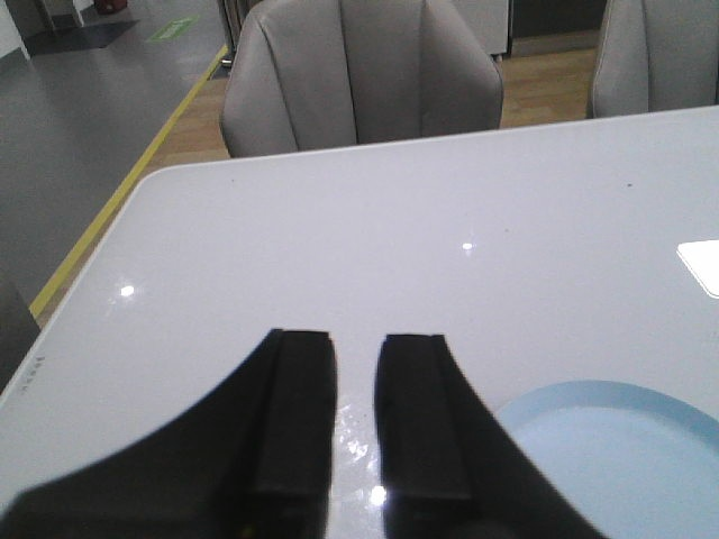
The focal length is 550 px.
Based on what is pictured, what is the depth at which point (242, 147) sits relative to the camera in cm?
94.5

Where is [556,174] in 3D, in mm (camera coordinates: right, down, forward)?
(237, -85, 670)

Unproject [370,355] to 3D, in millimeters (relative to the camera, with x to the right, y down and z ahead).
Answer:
(8, 94, 467)

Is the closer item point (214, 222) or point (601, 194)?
point (601, 194)

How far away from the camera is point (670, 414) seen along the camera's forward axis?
1.261ft

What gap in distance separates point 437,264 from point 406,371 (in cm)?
46.2

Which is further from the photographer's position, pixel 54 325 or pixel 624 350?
pixel 54 325

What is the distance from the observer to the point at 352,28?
101.4 centimetres

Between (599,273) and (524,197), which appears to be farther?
(524,197)

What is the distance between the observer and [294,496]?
0.073 meters

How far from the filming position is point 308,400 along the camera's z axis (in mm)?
93

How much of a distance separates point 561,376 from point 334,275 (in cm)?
23.7

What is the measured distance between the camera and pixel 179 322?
0.531 m

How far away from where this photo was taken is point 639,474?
0.357m

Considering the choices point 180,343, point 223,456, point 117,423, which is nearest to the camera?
point 223,456

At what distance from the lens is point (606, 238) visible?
0.559 metres

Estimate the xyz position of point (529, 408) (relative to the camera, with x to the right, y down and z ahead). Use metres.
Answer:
(0.124, 0.120, 0.407)

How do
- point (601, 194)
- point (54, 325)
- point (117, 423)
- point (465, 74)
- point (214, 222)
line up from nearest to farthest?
1. point (117, 423)
2. point (54, 325)
3. point (601, 194)
4. point (214, 222)
5. point (465, 74)

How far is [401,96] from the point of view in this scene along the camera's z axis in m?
1.030

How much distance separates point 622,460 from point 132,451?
375 mm

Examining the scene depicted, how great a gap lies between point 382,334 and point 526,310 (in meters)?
0.129

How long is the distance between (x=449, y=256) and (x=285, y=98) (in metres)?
0.569

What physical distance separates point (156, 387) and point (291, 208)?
0.933 ft
